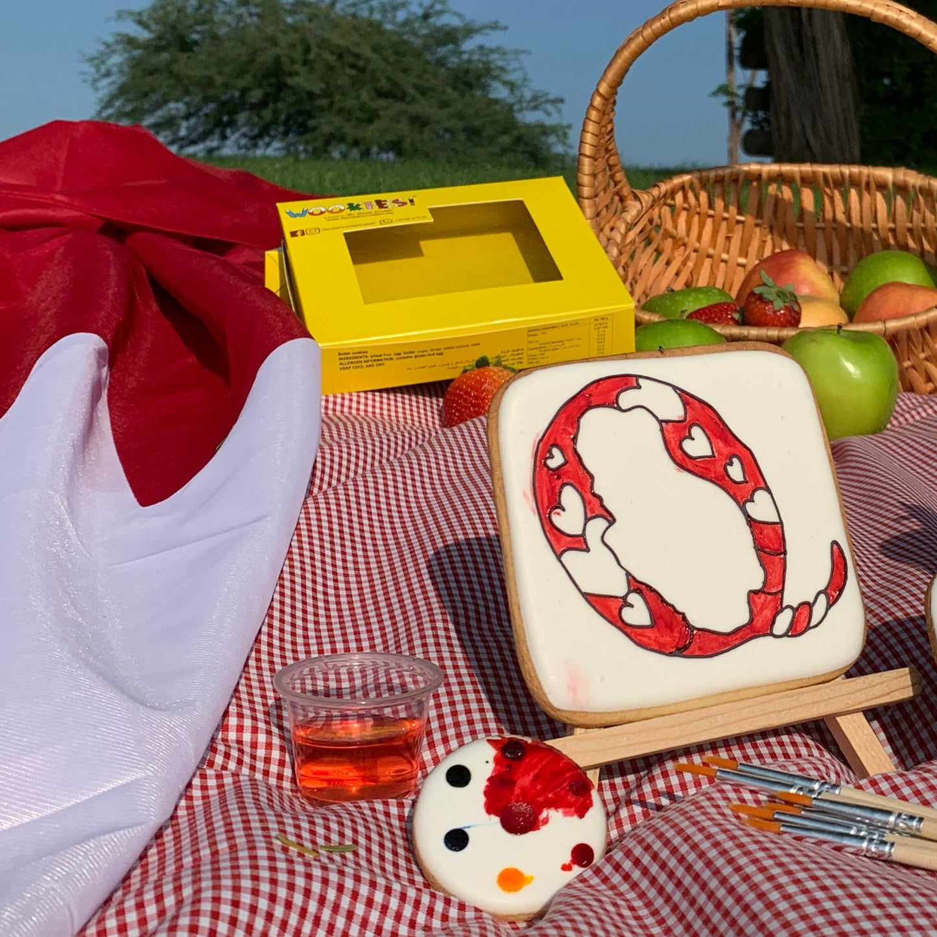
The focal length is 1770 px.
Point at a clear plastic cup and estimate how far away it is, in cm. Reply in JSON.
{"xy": [356, 722], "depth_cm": 64.4}
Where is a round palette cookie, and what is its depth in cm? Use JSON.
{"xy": [507, 825], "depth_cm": 59.3}
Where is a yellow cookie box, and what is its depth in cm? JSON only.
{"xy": [449, 281], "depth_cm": 110.7}
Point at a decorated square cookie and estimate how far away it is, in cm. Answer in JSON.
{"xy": [672, 532], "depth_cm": 66.2}
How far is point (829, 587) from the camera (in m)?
0.675
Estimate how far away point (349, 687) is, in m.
0.672
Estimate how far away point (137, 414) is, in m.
0.948
